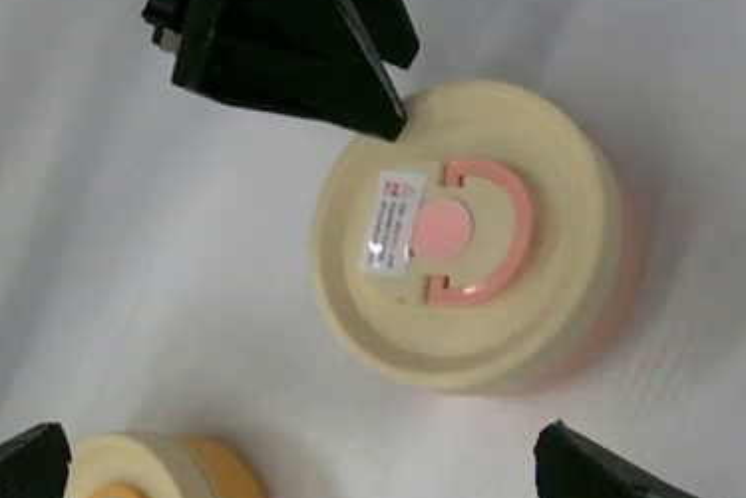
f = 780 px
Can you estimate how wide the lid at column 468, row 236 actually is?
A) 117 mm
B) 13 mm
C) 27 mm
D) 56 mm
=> A) 117 mm
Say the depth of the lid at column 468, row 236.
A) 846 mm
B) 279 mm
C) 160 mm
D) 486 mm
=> B) 279 mm
